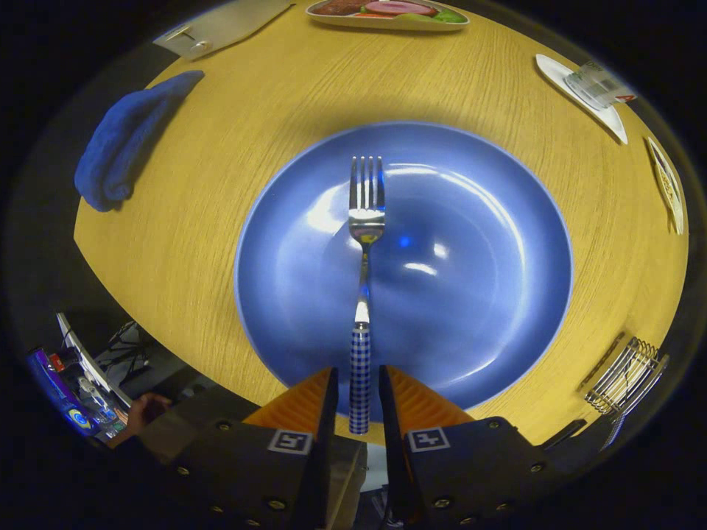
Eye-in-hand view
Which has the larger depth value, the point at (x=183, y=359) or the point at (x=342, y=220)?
the point at (x=183, y=359)
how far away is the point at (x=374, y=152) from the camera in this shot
about 11.5 centimetres
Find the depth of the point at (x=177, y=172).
about 14.3 centimetres
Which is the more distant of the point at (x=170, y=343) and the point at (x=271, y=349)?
the point at (x=170, y=343)
